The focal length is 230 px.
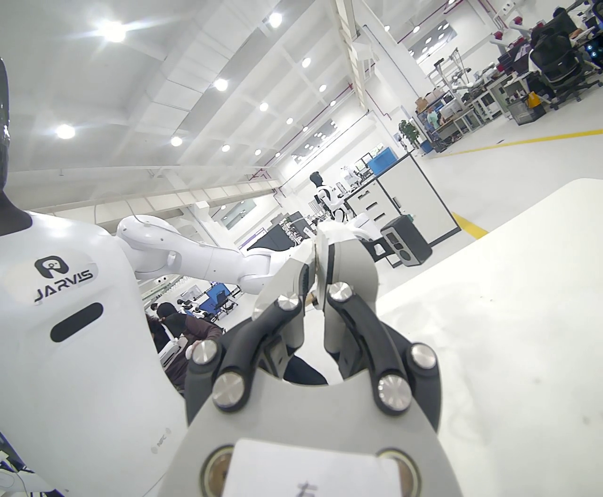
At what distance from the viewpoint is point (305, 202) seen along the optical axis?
5.515 m

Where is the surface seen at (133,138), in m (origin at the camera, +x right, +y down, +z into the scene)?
(-2.786, -1.580, 3.426)

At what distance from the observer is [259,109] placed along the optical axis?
4808 mm

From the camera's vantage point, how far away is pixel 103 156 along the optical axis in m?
3.368

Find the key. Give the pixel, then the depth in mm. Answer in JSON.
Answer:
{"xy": [317, 269], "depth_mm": 109}

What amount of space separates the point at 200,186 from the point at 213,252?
5.666 metres

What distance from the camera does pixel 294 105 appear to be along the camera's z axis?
215.64 inches

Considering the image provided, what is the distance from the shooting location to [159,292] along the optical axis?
4.787 meters

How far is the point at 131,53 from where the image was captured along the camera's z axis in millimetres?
2508

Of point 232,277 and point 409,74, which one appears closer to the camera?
point 232,277

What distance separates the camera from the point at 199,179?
5.301 metres

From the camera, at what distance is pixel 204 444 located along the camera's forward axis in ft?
0.152

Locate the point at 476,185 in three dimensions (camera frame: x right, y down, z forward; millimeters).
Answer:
(2249, -682, 2913)

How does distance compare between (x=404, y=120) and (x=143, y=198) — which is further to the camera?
(x=404, y=120)

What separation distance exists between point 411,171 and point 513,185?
3.811 ft

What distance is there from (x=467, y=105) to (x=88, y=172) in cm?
744.6

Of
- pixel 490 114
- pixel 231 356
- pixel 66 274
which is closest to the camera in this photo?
pixel 231 356

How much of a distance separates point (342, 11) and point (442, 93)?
286.8 centimetres
